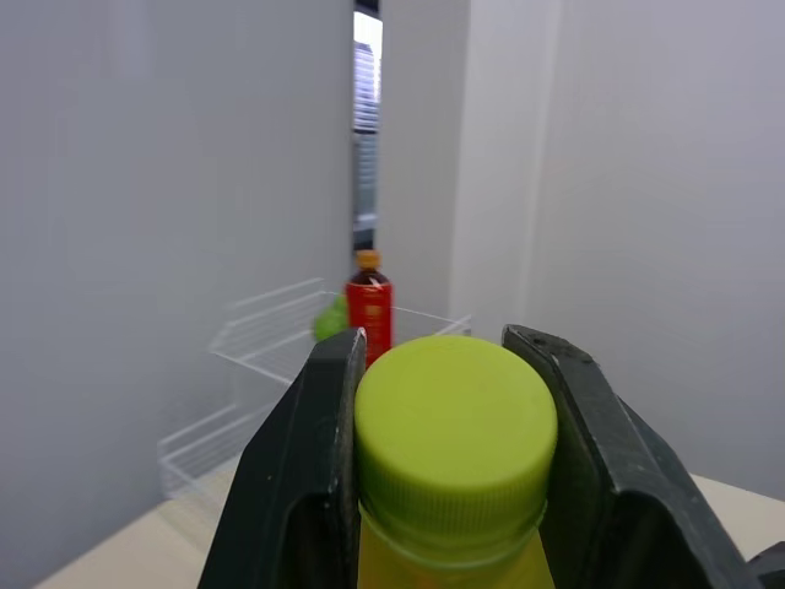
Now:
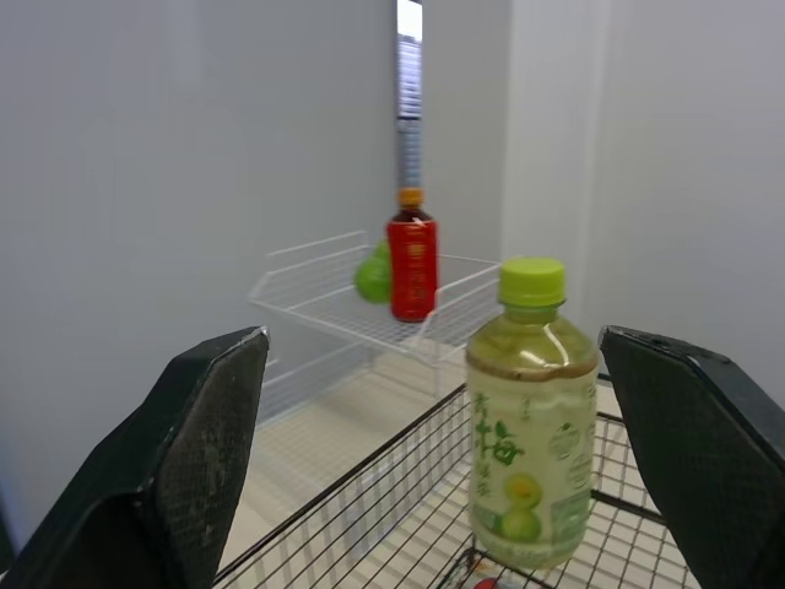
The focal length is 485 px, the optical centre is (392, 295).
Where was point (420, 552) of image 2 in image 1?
out of view
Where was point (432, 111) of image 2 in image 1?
[386, 127]
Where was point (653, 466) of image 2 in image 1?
on the gripper
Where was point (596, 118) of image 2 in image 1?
[543, 145]
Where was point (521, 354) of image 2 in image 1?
hidden
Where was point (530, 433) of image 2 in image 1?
hidden
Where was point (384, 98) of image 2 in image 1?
[339, 112]
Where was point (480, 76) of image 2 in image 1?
[435, 100]
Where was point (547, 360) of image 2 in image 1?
hidden
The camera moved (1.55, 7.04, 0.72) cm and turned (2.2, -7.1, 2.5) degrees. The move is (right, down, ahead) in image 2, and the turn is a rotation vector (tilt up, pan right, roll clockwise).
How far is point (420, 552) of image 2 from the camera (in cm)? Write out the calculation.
Same point in image 1: out of view, so can't triangulate
Depth by eye ≈ 44.2 cm
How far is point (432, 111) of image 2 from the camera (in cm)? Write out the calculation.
Same point in image 1: (386, 127)
Lens distortion: small
With the camera's turn undone = (386, 127) rotated by (-2.2, 7.1, -2.5) degrees = (439, 146)
Shift in y = 146 - 111 = 35 px
Pixels from centre = 146 - 295 = -149 px
Depth = (focal length · move down - pixels from centre · move ahead) / shift = (485 · 7.04 - (-149) · 0.72) / 35 = (3414.4 - (-107.28)) / 35 = 3521.68 / 35 = 100.6 cm
